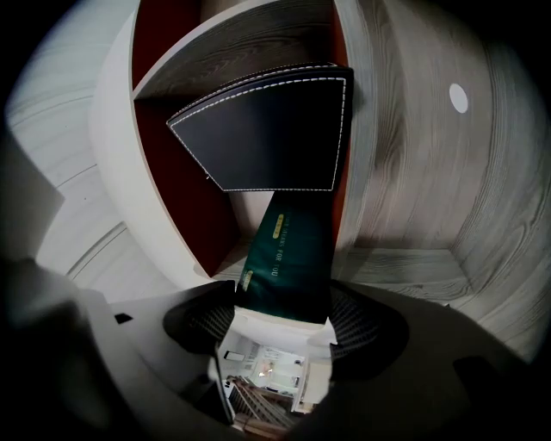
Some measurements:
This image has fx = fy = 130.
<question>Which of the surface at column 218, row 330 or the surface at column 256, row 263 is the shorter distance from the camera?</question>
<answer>the surface at column 218, row 330</answer>
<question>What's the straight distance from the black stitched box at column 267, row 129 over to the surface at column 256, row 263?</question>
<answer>around 8.9 cm</answer>
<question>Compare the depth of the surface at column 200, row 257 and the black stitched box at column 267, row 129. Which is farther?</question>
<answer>the surface at column 200, row 257</answer>
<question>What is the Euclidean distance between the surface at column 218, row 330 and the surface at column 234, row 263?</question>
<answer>around 20.1 cm</answer>
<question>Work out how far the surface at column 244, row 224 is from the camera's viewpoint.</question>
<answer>around 29.9 cm</answer>
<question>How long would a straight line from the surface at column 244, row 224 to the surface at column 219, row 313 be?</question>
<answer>around 24.2 cm</answer>
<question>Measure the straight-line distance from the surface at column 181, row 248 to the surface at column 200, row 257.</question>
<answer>around 46.0 cm</answer>
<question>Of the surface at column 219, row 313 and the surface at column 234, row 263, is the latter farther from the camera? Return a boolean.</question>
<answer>true</answer>
